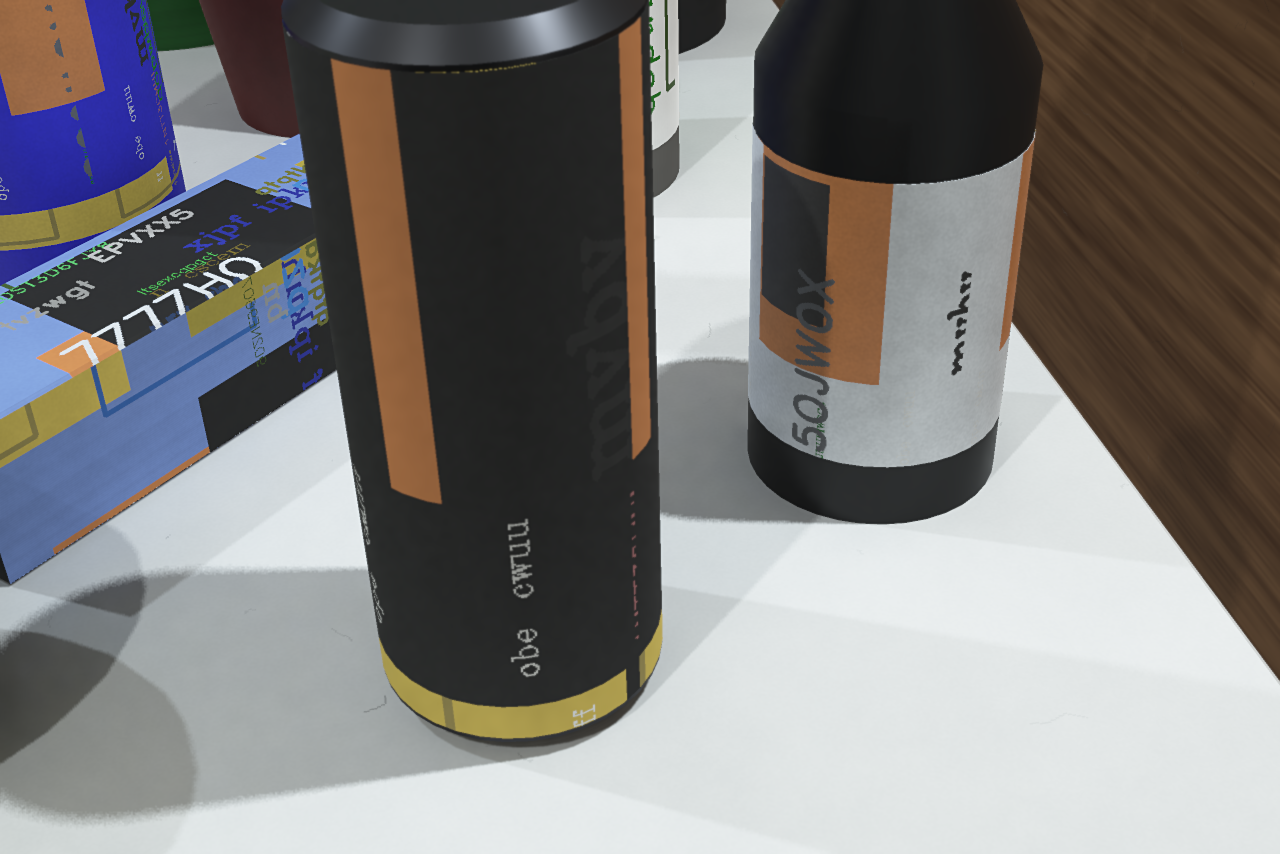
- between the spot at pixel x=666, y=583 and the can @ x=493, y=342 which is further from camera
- That's the spot at pixel x=666, y=583.
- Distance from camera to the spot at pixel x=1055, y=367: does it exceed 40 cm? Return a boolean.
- true
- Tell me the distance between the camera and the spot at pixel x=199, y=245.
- The depth is 36.8 cm.
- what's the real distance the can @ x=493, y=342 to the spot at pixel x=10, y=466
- Estimated: 13.3 cm.
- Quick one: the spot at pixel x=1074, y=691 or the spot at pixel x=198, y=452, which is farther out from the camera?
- The spot at pixel x=198, y=452 lies farther out.
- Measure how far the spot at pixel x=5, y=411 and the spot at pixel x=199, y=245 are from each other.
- Best guess: 7.0 cm.
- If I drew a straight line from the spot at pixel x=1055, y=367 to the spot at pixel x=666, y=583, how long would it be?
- Estimated: 56.0 cm.
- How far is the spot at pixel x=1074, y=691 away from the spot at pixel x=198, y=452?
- approx 19.5 cm
